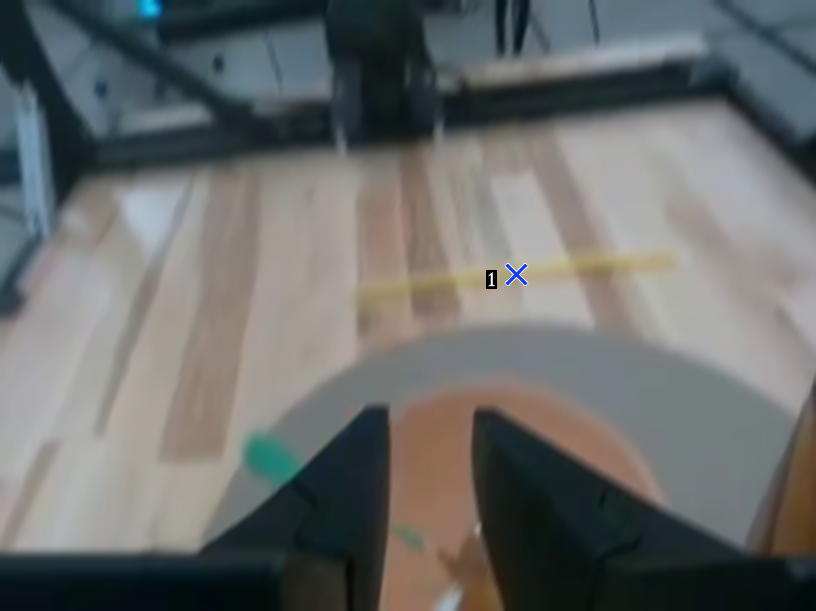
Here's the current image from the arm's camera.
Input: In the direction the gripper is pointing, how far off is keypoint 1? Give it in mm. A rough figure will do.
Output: 357 millimetres
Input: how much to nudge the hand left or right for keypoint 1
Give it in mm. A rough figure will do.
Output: right by 98 millimetres
